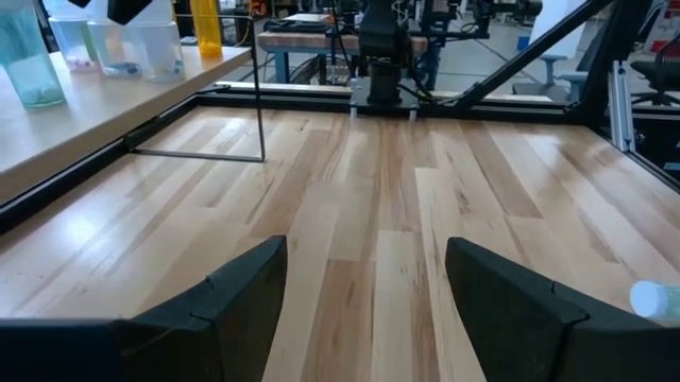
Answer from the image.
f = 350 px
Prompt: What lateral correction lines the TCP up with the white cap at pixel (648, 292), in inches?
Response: The off-center distance of the white cap at pixel (648, 292) from the gripper centerline is 8.5 in right.

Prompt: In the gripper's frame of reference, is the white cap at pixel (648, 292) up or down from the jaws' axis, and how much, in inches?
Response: The TCP, moving up or down in the gripper's frame to center on the white cap at pixel (648, 292), needs to go 3.9 in down.

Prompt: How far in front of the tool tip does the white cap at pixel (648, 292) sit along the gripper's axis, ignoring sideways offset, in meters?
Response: For the fingertips to be even with the white cap at pixel (648, 292), the arm must advance 0.116 m.

